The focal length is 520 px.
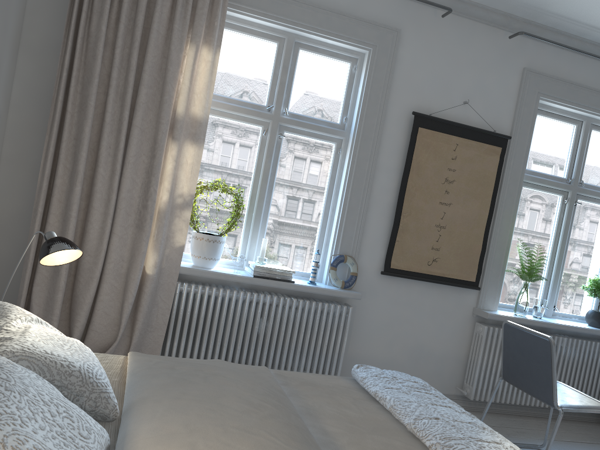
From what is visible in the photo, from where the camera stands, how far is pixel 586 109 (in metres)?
3.92

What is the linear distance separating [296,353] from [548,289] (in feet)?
7.02

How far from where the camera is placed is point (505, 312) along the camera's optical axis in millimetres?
3919

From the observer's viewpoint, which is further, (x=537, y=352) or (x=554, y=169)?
(x=554, y=169)

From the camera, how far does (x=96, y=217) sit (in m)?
2.88

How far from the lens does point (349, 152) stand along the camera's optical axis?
3498mm

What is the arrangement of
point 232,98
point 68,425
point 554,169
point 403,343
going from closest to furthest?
1. point 68,425
2. point 232,98
3. point 403,343
4. point 554,169

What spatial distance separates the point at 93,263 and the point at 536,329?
10.5 ft

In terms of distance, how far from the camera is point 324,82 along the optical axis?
139 inches

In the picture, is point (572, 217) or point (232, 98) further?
point (572, 217)

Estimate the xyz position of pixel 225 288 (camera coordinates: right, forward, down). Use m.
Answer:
(-0.47, 3.27, 0.34)

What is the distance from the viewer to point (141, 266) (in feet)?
9.57

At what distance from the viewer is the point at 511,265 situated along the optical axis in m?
4.03

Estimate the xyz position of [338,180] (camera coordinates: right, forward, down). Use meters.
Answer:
(0.27, 3.57, -0.37)

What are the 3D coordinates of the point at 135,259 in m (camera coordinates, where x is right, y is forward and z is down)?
(-0.92, 2.91, 0.14)

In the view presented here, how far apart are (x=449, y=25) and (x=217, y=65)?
5.53 feet

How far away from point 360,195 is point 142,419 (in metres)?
2.45

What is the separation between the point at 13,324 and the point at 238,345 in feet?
6.23

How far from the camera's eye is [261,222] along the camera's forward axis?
3.46 meters

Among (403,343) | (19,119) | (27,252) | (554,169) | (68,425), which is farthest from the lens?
(554,169)

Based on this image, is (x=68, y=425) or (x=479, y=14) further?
(x=479, y=14)

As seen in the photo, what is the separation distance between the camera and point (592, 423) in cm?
408

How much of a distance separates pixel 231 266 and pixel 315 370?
0.87 m
